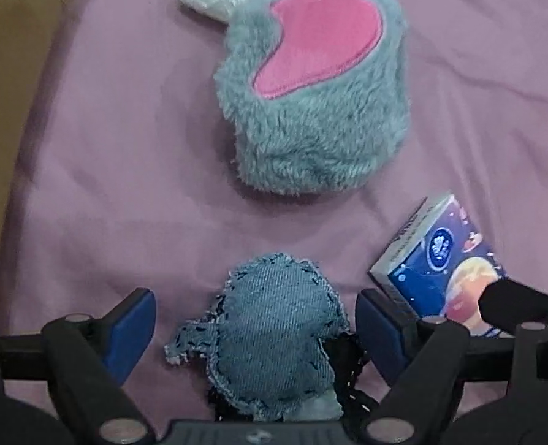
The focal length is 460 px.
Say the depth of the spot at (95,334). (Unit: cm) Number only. 10.0
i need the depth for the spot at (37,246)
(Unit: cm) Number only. 17.2
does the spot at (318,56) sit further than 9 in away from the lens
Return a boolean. False
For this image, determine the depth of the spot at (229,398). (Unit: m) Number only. 0.159
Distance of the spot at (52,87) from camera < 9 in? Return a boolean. True
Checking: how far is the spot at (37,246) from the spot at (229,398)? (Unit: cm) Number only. 9.9
